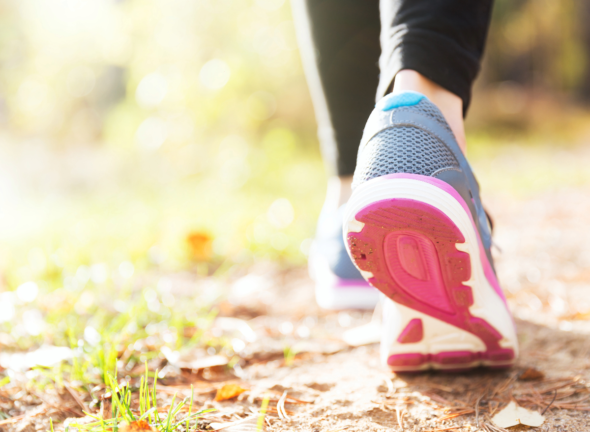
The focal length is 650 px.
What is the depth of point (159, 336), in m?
0.459
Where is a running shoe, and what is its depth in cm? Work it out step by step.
Position in the image: (426, 243)
Edge pixels: (388, 96), (459, 367)
Apparent size = sqrt((459 - 388)^2 + (367 - 96)^2) = 280 px
Physical size: about 15.7 cm
Depth = focal length * physical size / apparent size = 650 * 15.7 / 280 = 36.4 cm
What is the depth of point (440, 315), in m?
0.388
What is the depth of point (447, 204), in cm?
34.2
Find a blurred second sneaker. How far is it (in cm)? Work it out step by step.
Position in the image: (336, 267)
Edge pixels: (322, 208), (349, 308)
Apparent size = sqrt((349 - 322)^2 + (308 - 208)^2) = 104 px
Physical size: about 8.9 cm
Depth = focal length * physical size / apparent size = 650 * 8.9 / 104 = 55.6 cm
